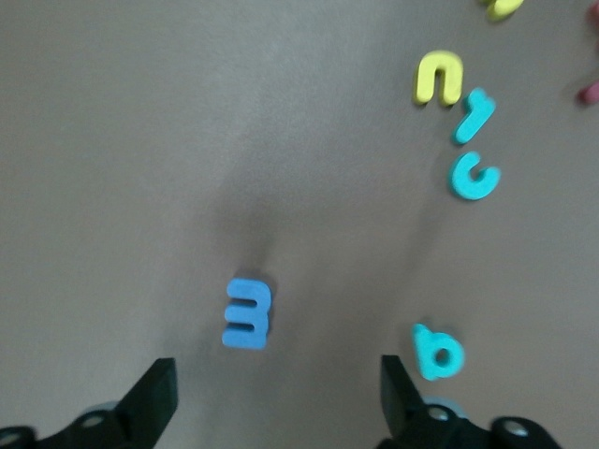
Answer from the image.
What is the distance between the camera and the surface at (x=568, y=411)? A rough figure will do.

9 in

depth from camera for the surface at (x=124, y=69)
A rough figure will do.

7 in

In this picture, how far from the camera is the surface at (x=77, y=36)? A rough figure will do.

7 in

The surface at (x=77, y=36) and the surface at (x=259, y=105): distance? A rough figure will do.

4 in

